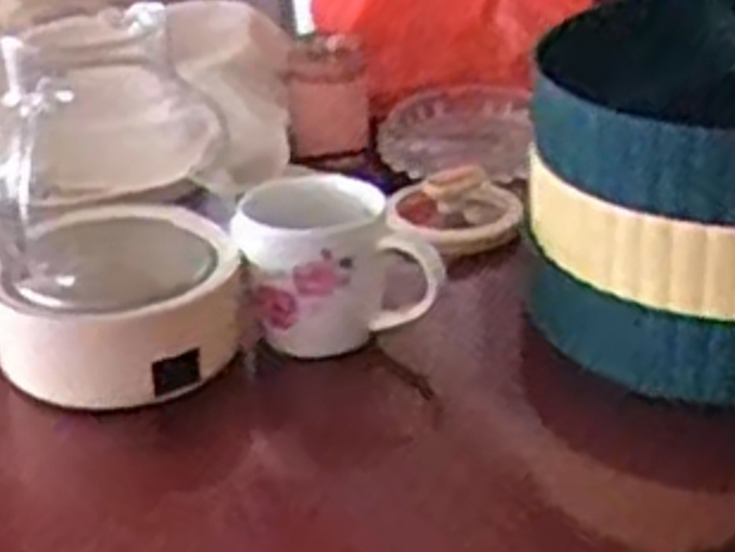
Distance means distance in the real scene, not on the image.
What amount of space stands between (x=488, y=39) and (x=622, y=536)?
0.42m

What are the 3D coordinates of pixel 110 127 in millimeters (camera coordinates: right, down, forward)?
(-159, -92, 890)

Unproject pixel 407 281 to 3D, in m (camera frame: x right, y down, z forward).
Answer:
(0.022, 0.003, 0.783)

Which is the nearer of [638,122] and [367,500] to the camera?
[638,122]

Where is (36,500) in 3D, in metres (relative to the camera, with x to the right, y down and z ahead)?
(-0.184, 0.125, 0.786)

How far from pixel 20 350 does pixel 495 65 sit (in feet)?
1.57

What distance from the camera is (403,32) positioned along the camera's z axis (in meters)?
1.10

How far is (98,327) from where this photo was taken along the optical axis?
2.372 feet

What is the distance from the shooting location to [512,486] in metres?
0.80

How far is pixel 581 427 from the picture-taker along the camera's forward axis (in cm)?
77.2

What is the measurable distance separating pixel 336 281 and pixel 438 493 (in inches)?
5.57

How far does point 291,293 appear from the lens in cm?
76.4

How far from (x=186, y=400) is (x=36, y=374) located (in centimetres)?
8.6

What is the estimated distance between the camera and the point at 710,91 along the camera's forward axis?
851mm

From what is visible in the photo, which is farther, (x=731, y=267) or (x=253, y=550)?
(x=253, y=550)

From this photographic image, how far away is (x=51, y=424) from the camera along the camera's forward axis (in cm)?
77.2

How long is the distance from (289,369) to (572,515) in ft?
0.58

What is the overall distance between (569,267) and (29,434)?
0.30m

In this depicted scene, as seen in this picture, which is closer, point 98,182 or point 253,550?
point 253,550

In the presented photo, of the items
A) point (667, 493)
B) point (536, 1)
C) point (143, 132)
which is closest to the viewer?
point (667, 493)

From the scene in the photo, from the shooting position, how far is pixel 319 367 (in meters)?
0.79

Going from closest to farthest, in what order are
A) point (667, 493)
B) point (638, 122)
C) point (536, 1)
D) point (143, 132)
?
point (638, 122) → point (667, 493) → point (143, 132) → point (536, 1)

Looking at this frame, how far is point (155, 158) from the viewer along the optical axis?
2.967 ft
